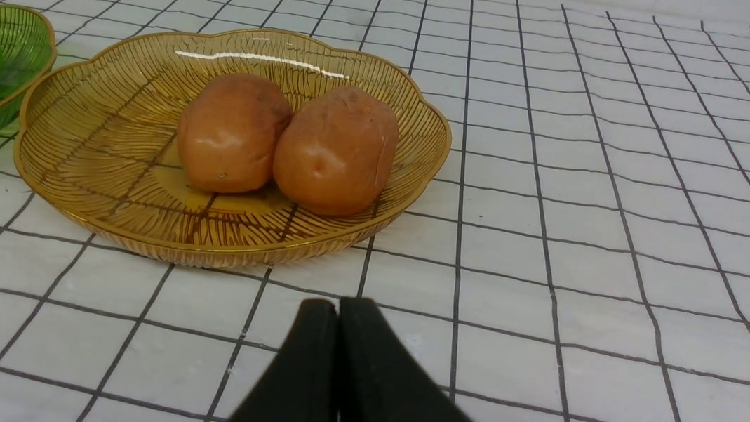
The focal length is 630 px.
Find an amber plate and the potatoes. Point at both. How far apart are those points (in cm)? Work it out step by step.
Amber plate: at (86, 148), depth: about 40.1 cm
Potatoes: at (233, 130), depth: about 34.5 cm
Difference across the image: about 10.0 cm
Depth difference = 40.1 - 34.5 = 5.6 cm
Straight-line distance = sqrt(difference across the image^2 + depth difference^2) = sqrt(10.0^2 + 5.6^2) = 11.5 cm
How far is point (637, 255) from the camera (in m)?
0.369
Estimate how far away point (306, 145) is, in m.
0.333
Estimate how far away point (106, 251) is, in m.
0.337
